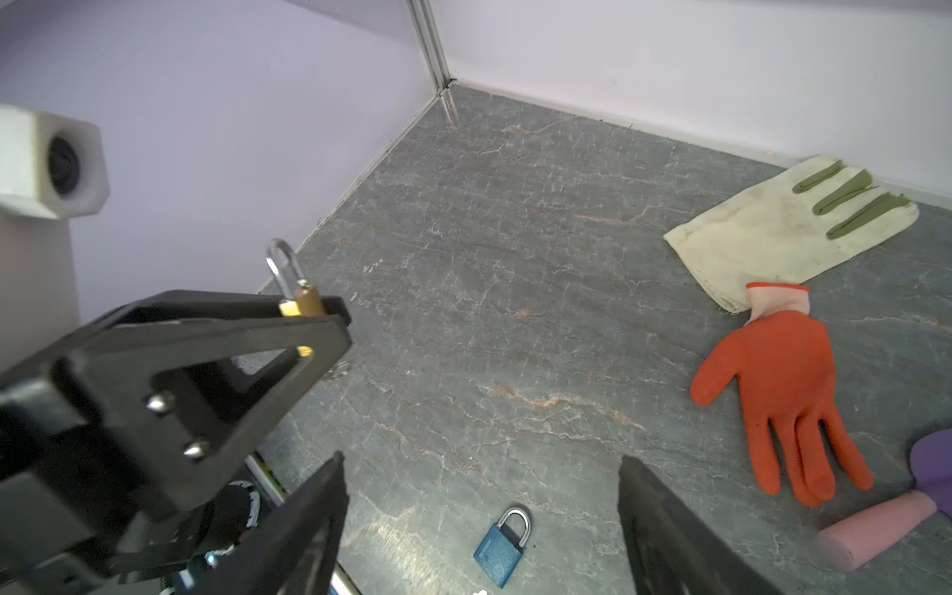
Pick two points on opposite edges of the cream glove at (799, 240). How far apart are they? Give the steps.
Actual size ≈ 13.6 cm
Edges: (769, 179), (816, 274)
Size in the image = √((816 − 769)² + (274 − 179)²) = 106 px
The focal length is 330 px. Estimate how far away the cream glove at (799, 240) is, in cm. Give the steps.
Distance from the camera = focal length × actual size / size in the image = 330 × 13.6 / 106 = 42.3 cm
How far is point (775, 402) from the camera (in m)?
0.330
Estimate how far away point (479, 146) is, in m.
0.630
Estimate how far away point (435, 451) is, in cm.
40.0
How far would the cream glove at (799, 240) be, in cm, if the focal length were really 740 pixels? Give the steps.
Distance from the camera = focal length × actual size / size in the image = 740 × 13.6 / 106 = 94.9 cm
